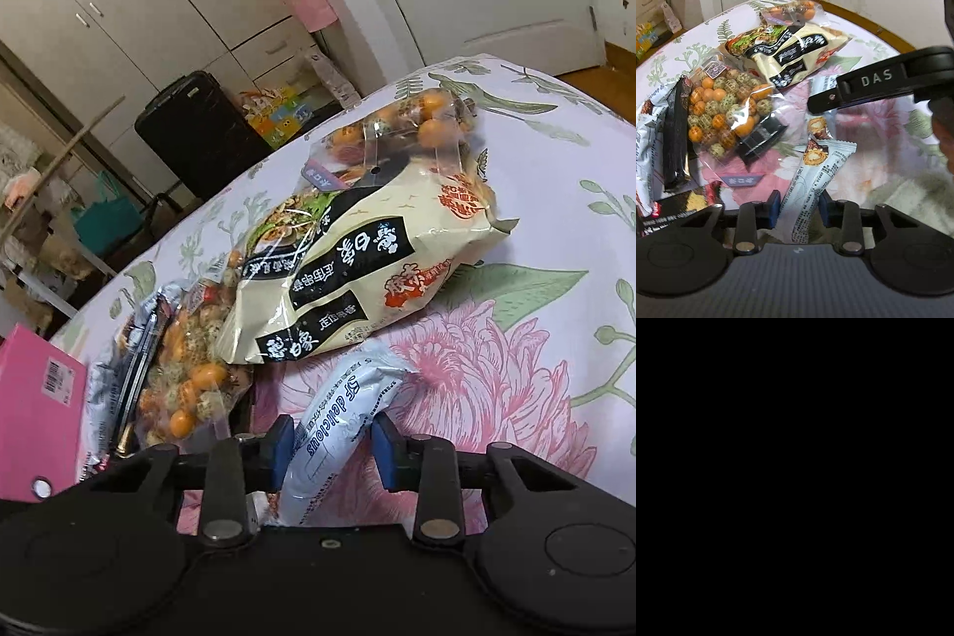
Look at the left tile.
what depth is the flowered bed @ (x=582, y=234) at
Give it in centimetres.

about 13.8 cm

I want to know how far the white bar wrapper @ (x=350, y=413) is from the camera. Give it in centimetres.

about 12.0 cm

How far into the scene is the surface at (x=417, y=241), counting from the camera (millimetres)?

about 142 mm

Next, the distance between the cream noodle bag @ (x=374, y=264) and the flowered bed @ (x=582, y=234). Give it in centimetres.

about 10.3 cm

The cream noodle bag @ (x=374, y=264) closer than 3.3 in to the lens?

no

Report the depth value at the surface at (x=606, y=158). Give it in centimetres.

about 14.8 cm

